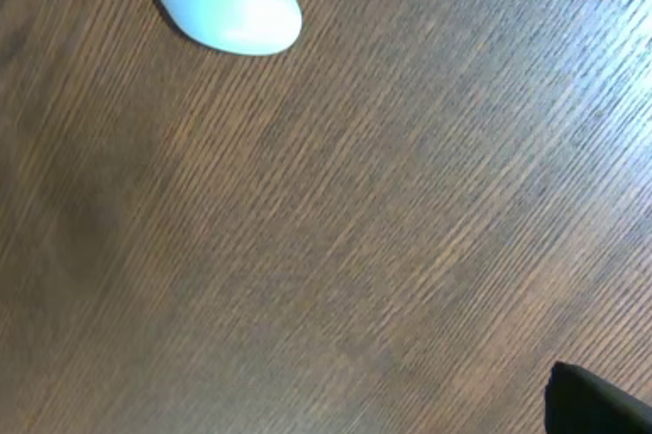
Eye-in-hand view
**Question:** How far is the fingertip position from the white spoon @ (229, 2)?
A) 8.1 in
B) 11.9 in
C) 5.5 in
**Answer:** C

